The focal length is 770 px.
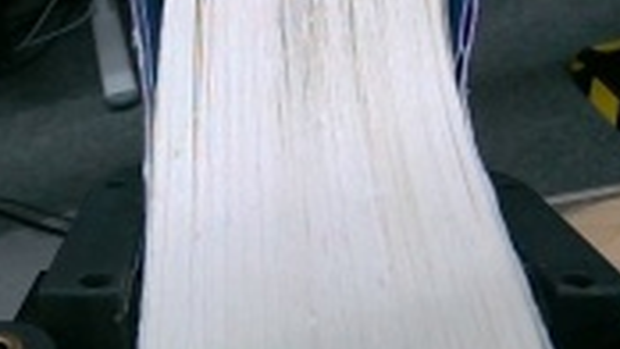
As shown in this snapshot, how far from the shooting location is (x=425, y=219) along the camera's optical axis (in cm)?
8.5

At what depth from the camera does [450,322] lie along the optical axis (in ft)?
0.248

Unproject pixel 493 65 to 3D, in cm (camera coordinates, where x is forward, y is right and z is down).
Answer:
(162.0, 36.7, -21.6)

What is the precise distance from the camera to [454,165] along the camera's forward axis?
0.090m

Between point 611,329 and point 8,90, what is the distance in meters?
1.754

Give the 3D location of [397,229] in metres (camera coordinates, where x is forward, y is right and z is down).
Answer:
(0.084, 0.009, 0.006)

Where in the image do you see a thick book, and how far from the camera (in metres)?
[308, 176], 0.088 metres

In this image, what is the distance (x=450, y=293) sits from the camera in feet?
0.256

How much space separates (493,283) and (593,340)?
1.3cm

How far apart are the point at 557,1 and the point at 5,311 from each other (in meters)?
1.334

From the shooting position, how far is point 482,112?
4.950 ft

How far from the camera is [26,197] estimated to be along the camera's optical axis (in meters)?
1.414

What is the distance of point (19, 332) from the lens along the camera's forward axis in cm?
7.3

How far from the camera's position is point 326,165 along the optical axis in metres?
0.089
